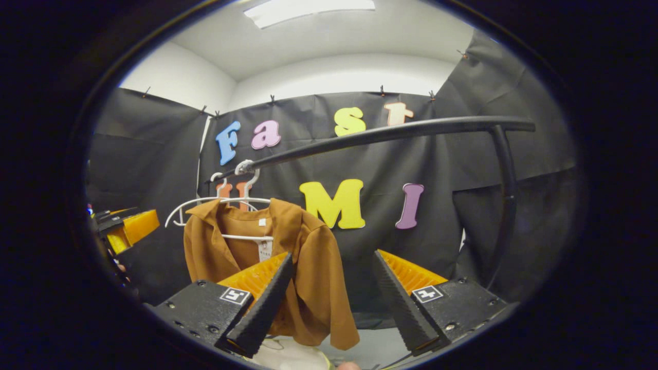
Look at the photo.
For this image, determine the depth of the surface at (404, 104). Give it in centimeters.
94
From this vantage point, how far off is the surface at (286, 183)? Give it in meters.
0.85
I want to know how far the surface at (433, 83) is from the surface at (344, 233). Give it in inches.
75
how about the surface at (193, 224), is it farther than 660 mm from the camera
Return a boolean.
false
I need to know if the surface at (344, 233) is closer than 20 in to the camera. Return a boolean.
false
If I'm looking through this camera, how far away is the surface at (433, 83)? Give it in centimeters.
116
